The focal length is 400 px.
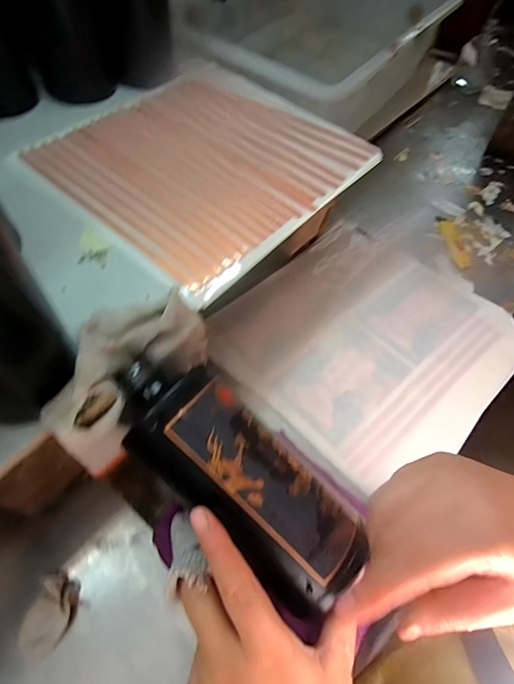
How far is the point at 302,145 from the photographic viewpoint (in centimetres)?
45.6

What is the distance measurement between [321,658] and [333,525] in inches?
2.88

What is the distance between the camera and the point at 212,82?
0.505 meters

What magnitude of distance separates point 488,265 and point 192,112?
43.2cm

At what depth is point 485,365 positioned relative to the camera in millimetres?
453

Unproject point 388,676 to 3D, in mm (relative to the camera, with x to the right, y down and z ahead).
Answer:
(115, 293, 351)

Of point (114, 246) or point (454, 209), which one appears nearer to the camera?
point (114, 246)

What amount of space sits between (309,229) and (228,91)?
0.645ft

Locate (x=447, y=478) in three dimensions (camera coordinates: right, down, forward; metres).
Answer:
(0.103, 0.074, 0.217)

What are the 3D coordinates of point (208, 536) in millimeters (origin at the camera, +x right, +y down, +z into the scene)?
(-27, 111, 228)

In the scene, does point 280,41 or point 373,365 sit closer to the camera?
point 373,365

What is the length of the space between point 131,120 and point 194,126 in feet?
0.236

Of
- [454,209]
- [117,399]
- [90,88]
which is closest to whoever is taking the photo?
[117,399]

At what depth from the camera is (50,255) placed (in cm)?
34.5

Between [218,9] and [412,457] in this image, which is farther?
[218,9]

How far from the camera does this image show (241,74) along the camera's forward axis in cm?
51.9

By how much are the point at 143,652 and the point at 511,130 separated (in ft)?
2.734

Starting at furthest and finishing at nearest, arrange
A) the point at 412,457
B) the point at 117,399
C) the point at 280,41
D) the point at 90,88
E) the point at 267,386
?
the point at 280,41 → the point at 90,88 → the point at 267,386 → the point at 412,457 → the point at 117,399

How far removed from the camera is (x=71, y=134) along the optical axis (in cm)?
43.3

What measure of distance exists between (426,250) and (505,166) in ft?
0.904

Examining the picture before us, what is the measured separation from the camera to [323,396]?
428 millimetres

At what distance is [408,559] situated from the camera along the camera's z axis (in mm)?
189

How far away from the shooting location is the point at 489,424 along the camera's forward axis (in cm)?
98.3
